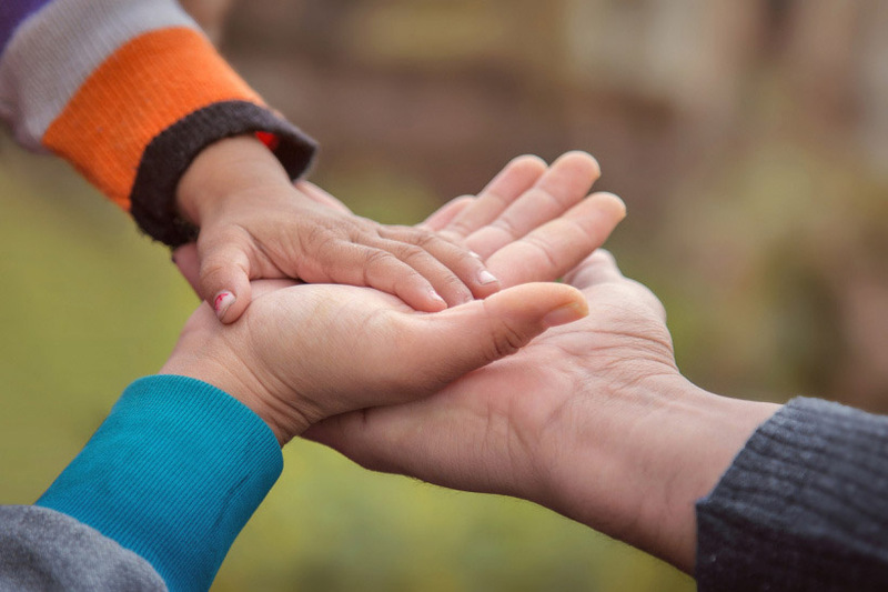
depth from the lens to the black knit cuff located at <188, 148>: 44cm
